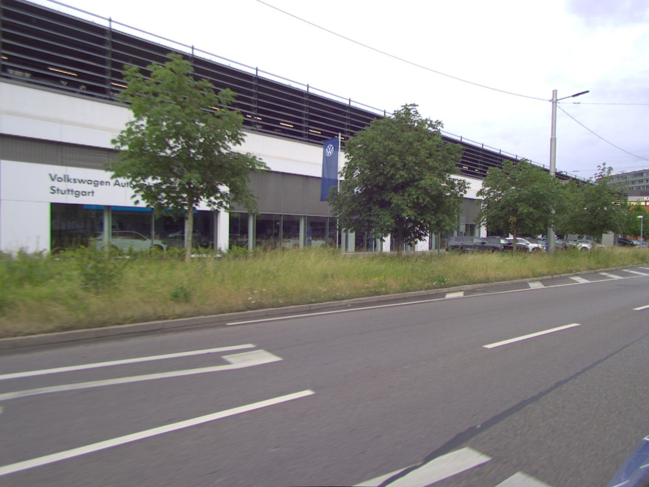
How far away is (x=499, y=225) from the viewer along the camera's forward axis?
2671 centimetres

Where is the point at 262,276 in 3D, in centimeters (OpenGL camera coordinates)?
(-158, -83, -1037)

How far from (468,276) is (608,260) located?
1587cm

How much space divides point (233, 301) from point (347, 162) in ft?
39.7

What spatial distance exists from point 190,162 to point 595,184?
92.5 feet

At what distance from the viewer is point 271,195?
29648 mm

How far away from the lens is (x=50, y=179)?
67.0ft

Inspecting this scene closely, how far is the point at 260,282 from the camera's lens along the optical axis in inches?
385

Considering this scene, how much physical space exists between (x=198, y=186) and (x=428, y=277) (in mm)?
8078

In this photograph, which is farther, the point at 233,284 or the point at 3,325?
the point at 233,284

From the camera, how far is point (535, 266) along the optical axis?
1811 centimetres

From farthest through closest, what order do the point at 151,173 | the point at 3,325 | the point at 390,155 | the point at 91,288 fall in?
the point at 390,155
the point at 151,173
the point at 91,288
the point at 3,325

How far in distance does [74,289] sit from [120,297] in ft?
2.72

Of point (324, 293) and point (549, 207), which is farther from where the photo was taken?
point (549, 207)

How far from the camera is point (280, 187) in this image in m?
30.1

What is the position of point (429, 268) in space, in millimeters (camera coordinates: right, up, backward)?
(3491, -813, -13266)

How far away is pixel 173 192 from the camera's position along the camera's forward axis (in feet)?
40.6

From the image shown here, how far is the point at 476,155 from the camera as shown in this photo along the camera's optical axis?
51298 millimetres

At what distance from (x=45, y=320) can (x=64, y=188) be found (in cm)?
1743

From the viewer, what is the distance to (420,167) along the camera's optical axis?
1738 cm

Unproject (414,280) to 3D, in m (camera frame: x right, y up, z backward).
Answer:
(2.78, -1.08, -12.30)

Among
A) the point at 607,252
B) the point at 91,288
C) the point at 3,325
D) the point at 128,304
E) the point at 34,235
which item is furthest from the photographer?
the point at 607,252

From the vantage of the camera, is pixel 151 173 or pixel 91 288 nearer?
pixel 91 288
